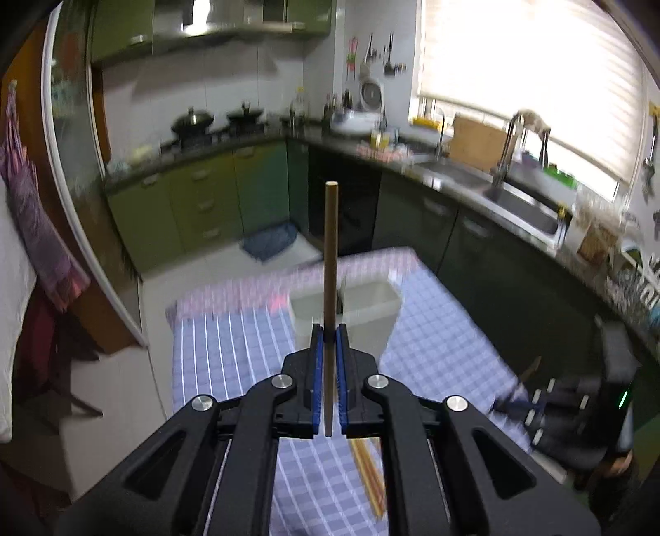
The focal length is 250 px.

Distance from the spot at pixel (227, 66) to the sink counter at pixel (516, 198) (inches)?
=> 84.9 in
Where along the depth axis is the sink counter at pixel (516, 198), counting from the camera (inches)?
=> 34.8 in
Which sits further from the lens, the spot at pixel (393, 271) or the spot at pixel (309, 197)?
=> the spot at pixel (309, 197)
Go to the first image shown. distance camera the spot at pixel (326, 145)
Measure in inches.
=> 50.8 in
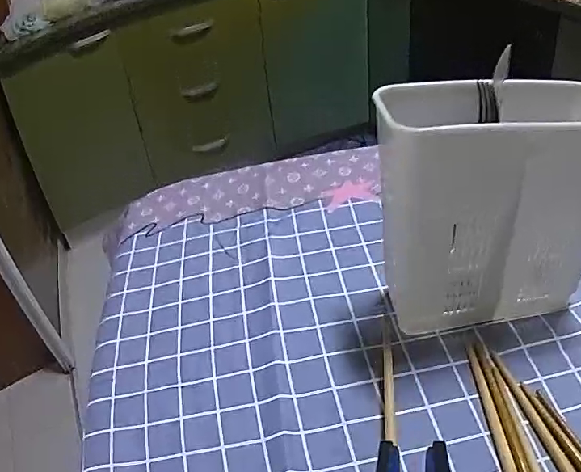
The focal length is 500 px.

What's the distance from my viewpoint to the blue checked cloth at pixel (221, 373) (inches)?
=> 13.1 in
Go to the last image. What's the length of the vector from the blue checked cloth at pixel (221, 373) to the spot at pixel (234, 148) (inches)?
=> 62.9 in
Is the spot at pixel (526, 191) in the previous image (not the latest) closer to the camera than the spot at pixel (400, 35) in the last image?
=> yes
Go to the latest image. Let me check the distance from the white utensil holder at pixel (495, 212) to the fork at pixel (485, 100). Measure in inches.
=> 2.7 in
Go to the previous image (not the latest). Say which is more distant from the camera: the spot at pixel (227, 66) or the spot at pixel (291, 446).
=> the spot at pixel (227, 66)
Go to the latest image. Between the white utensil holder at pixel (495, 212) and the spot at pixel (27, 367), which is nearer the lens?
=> the white utensil holder at pixel (495, 212)
